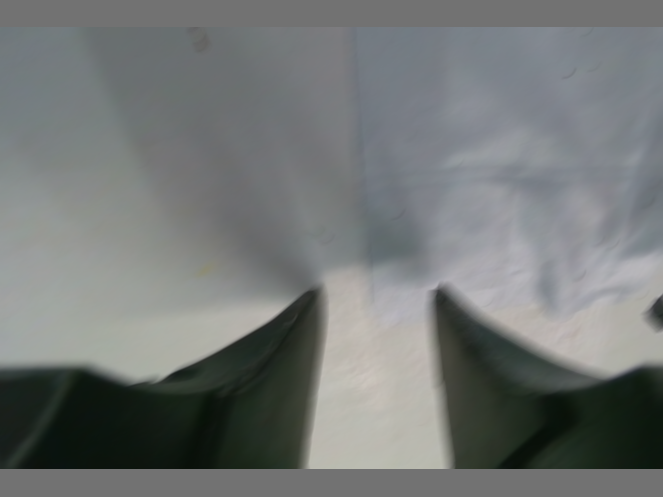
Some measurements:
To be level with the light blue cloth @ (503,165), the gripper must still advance 1.2 inches.
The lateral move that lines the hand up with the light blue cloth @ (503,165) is 1.8 inches to the right.
